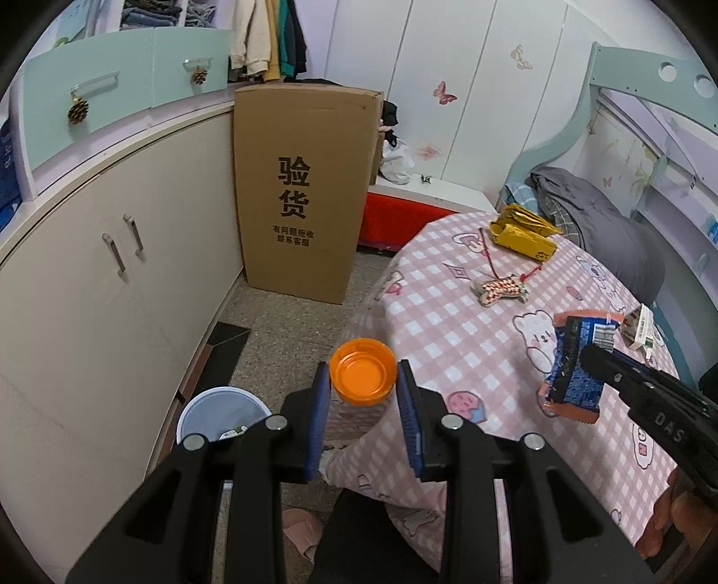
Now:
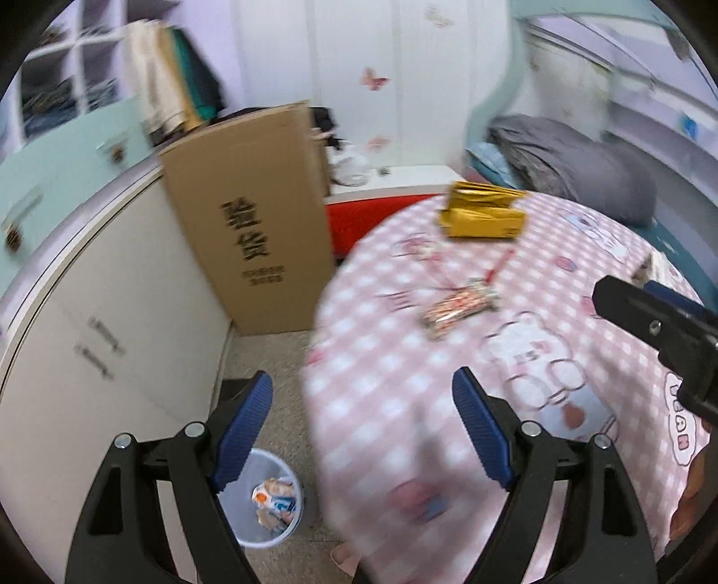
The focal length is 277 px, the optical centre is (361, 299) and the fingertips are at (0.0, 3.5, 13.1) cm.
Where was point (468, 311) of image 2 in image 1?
[507, 294]
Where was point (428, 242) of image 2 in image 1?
[479, 241]
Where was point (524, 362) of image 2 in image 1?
[538, 341]
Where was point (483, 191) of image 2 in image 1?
[531, 218]
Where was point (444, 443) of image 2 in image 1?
[485, 373]
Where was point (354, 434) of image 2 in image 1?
[421, 350]
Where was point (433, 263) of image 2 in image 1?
[483, 257]
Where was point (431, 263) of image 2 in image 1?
[481, 256]
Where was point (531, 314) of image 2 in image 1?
[546, 313]
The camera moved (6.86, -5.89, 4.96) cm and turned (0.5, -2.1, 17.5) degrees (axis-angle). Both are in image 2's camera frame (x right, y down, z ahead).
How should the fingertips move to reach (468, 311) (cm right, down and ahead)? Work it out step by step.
In image 1: (507, 294)
Lens distortion: too large to triangulate
Depth ≈ 20.1 cm
Right of the camera ≈ 8.2 cm
Down from the camera ≈ 0.9 cm
Offset = (right, down, depth) - fingertips = (8.2, 0.9, 20.1) - (0.0, 3.5, 13.1) = (8.2, -2.6, 7.0) cm
Would the fingertips close on that exact spot? no
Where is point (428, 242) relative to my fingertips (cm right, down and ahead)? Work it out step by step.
In image 1: (479, 241)
Lens distortion: too large to triangulate
Depth ≈ 28.5 cm
Right of the camera ≈ 7.2 cm
Down from the camera ≈ -6.1 cm
Offset = (right, down, depth) - fingertips = (7.2, -6.1, 28.5) - (0.0, 3.5, 13.1) = (7.2, -9.6, 15.4) cm
Would the fingertips close on that exact spot? no
